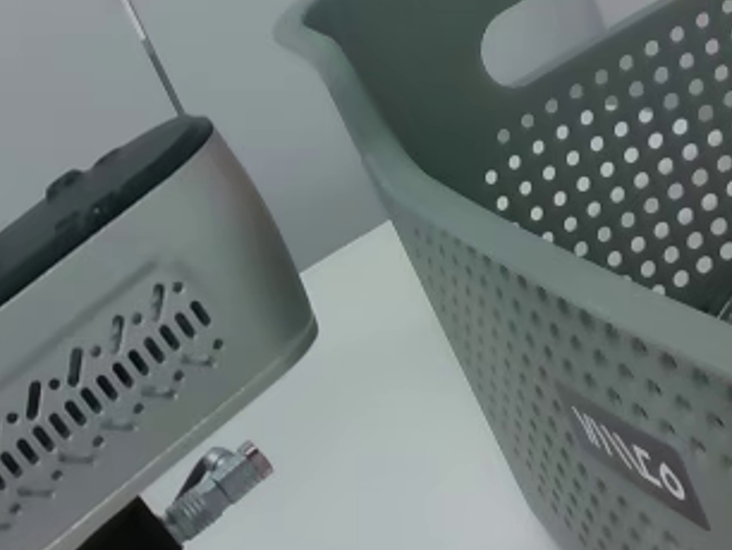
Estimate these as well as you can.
range to the spot at pixel <29, 445> = 26 cm
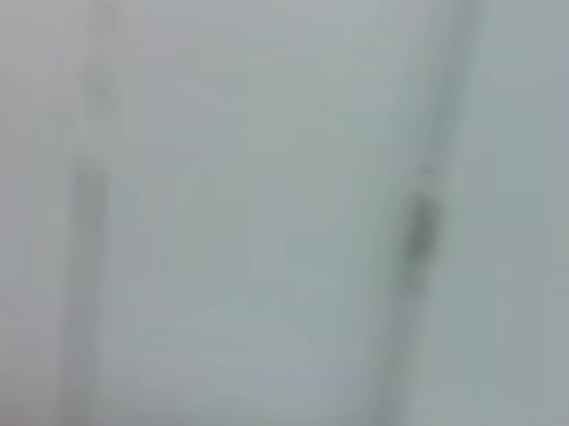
range to the spot at pixel <65, 260> = 69 cm
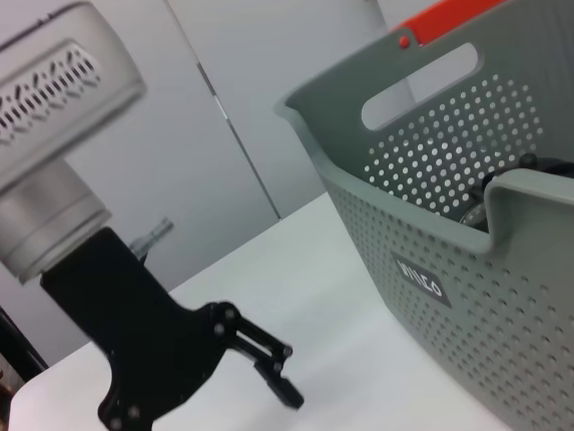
range to the spot at pixel <237, 271> = 68 cm
